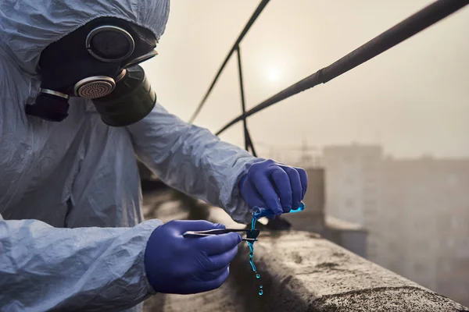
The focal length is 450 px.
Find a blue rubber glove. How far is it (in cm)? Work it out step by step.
Position in the image: (188, 257)
Edges: (144, 264), (237, 249)
Apparent size = sqrt((237 - 144)^2 + (264 - 249)^2) = 94 px
Actual size: about 12.5 cm
Depth = focal length * actual size / apparent size = 450 * 12.5 / 94 = 59.8 cm
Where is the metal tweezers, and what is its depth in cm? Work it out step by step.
Position in the image: (223, 231)
Edges: (184, 233), (258, 234)
Apparent size = sqrt((258 - 184)^2 + (234 - 233)^2) = 74 px
Actual size: about 11.1 cm
Depth = focal length * actual size / apparent size = 450 * 11.1 / 74 = 67.5 cm
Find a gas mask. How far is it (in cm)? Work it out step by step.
Position in the image: (98, 72)
Edges: (26, 106), (155, 54)
Apparent size = sqrt((155 - 26)^2 + (106 - 54)^2) = 139 px
Actual size: about 22.7 cm
Depth = focal length * actual size / apparent size = 450 * 22.7 / 139 = 73.5 cm
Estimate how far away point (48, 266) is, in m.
0.584
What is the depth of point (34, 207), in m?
0.876
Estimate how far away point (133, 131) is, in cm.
97.0
